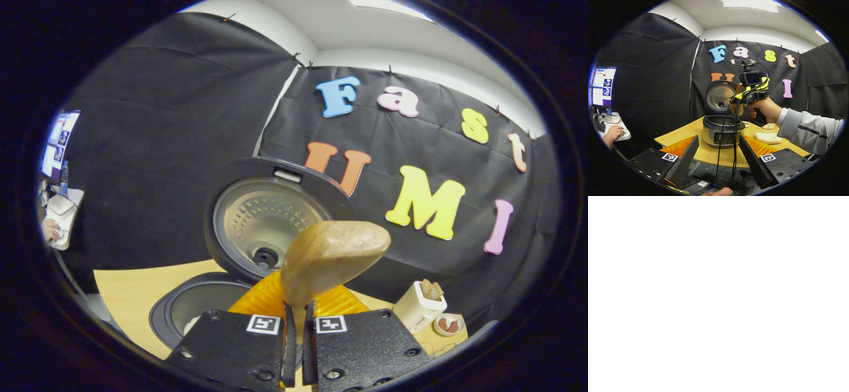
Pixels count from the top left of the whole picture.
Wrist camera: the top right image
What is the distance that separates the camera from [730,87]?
550 millimetres

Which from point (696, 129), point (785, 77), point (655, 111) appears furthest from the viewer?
point (785, 77)

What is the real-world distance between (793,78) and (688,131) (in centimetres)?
141.9

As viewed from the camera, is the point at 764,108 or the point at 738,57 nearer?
the point at 764,108

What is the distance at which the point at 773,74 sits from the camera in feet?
3.216

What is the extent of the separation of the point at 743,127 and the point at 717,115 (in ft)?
0.658

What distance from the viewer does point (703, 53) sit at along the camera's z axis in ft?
3.889

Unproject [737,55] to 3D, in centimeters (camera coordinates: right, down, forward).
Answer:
(26.9, -70.3, 109.3)

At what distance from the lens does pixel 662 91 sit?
0.854 m

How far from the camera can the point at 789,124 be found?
0.597 feet

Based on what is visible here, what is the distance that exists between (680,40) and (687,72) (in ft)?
1.873

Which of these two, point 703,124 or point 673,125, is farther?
point 673,125

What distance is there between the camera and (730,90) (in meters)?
0.559

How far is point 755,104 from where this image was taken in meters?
0.253

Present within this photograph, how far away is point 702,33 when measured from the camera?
4.271ft

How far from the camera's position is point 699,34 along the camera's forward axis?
122.0cm

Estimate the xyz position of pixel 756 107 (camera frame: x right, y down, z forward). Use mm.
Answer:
(119, 33, 255)

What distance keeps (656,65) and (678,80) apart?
15.19 inches

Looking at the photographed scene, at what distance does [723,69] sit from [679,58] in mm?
628

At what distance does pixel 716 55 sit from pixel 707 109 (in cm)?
99.6

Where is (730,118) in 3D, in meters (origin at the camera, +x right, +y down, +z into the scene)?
(0.079, 0.150, 0.531)

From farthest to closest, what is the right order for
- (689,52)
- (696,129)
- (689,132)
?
1. (689,52)
2. (696,129)
3. (689,132)

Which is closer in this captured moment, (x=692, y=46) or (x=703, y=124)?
(x=703, y=124)
